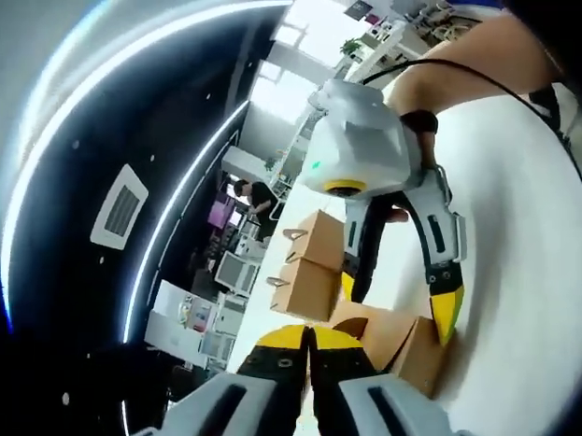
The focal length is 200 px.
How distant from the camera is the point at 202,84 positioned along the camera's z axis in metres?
2.428

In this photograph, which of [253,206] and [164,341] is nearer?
[253,206]

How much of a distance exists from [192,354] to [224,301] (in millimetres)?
2520

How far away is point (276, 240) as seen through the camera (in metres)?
1.002

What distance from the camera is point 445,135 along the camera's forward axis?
0.746 ft

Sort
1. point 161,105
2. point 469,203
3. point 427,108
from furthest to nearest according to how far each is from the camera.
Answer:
1. point 161,105
2. point 469,203
3. point 427,108

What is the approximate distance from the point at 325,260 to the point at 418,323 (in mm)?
249

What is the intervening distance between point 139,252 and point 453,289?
12.926 feet

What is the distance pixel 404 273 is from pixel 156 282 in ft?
17.865

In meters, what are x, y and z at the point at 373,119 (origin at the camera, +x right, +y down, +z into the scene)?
(0.049, -0.062, 0.104)

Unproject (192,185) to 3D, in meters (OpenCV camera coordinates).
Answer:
(-2.506, -0.871, 4.565)

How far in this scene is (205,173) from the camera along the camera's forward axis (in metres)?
4.988

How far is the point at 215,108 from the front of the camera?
3365 mm

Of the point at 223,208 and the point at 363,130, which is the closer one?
the point at 363,130

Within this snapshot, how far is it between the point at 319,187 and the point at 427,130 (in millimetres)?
107

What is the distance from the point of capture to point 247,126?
18.049 ft

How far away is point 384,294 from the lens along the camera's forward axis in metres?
0.230

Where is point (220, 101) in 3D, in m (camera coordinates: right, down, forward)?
(-1.469, -2.436, 3.389)

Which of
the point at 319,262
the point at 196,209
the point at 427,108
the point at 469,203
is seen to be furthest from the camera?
the point at 196,209

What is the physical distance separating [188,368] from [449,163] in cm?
572.5

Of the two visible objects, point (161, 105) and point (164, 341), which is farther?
point (164, 341)

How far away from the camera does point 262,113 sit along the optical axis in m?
4.985

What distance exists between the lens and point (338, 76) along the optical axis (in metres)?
3.424
